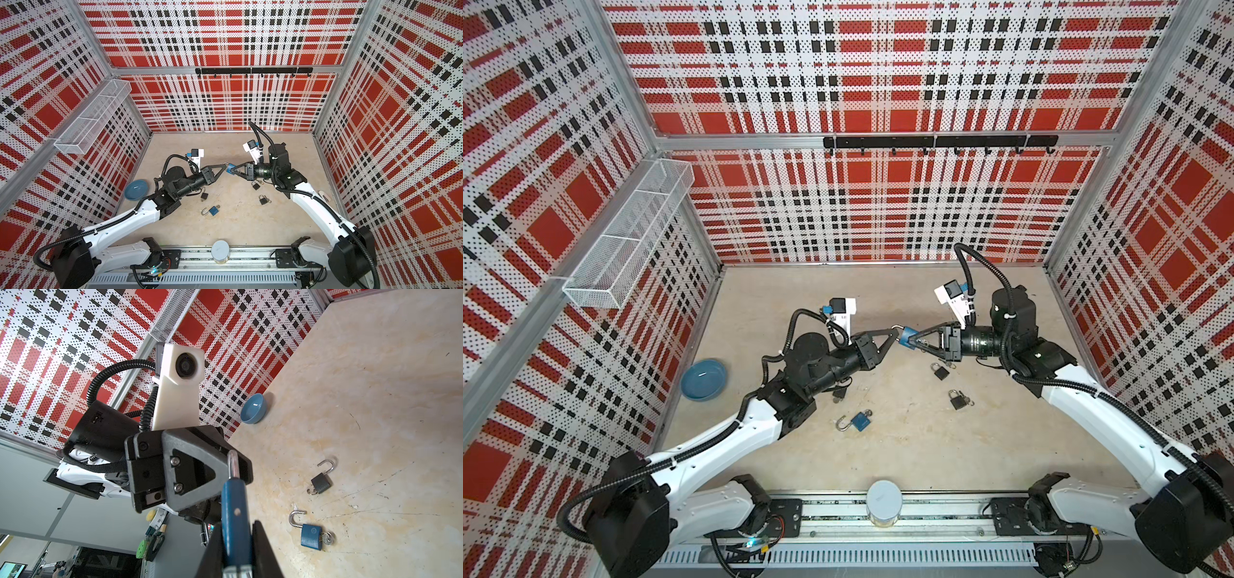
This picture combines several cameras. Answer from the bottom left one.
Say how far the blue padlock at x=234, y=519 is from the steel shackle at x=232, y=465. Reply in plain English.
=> The distance separating the blue padlock at x=234, y=519 and the steel shackle at x=232, y=465 is roughly 0.029 m.
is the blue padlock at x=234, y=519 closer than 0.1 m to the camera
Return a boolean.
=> True
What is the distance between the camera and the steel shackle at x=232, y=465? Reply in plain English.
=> The steel shackle at x=232, y=465 appears at a camera distance of 0.099 m.
